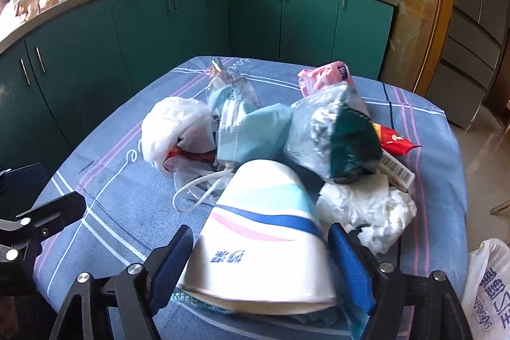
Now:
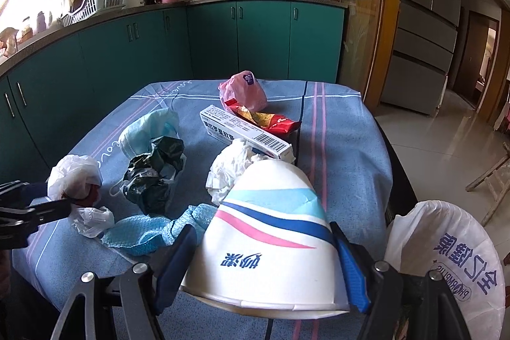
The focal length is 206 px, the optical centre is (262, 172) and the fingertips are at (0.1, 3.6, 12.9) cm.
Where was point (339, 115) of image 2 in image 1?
[429, 134]
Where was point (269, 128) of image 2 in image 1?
[383, 144]
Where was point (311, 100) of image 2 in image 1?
[399, 109]
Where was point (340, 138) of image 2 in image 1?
[432, 161]
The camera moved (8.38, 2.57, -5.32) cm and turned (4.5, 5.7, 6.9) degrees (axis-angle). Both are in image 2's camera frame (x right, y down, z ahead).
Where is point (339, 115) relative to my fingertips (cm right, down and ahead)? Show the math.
Same point in image 1: (429, 134)
Lens distortion: too large to triangulate
Estimated depth ≈ 28.9 cm
Right of the camera ≈ 11.7 cm
Down from the camera ≈ -8.6 cm
From the fingertips = (right, down, depth) - fingertips = (11.7, -8.6, 28.9) - (0.1, 3.6, 12.9) = (11.6, -12.2, 16.0) cm
Would the fingertips close on that exact spot? no
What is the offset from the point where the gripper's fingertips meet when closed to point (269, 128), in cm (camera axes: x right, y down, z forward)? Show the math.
Same point in image 1: (383, 144)
Lens distortion: too large to triangulate
Estimated depth ≈ 23.0 cm
Right of the camera = (x - centre x) * depth / focal length = (269 - 262) * 23.0 / 206 = 0.8 cm
Down from the camera = (y - centre y) * depth / focal length = (128 - 172) * 23.0 / 206 = -4.9 cm
From the fingertips = (right, down, depth) - fingertips = (0.8, -4.9, 23.0) - (0.1, 3.6, 12.9) = (0.7, -8.5, 10.1) cm
Would the fingertips close on that exact spot? no
